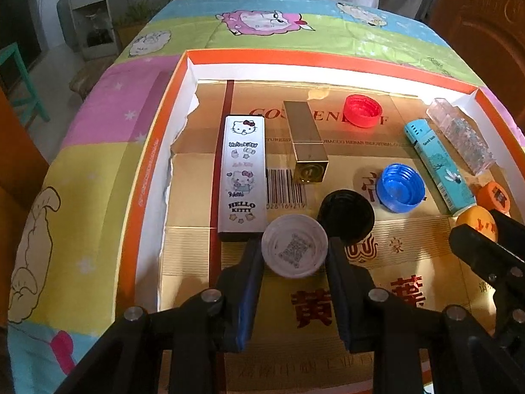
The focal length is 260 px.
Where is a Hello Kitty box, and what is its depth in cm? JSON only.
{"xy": [242, 174], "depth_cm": 13.8}
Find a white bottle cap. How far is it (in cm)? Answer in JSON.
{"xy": [295, 245], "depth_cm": 12.2}
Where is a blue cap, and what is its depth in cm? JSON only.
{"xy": [400, 187], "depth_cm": 15.3}
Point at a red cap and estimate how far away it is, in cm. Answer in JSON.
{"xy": [363, 110], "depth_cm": 20.1}
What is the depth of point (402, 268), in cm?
13.4
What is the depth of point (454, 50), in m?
0.719
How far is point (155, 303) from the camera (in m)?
0.105
